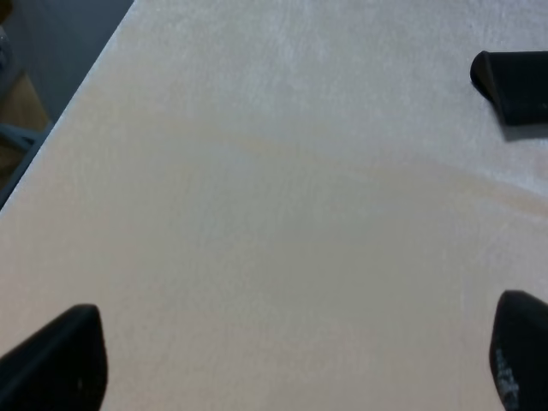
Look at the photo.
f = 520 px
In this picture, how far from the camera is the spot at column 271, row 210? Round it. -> 39 centimetres
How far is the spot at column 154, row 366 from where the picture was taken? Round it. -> 32 centimetres
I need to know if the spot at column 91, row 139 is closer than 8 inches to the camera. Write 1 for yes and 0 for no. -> 0
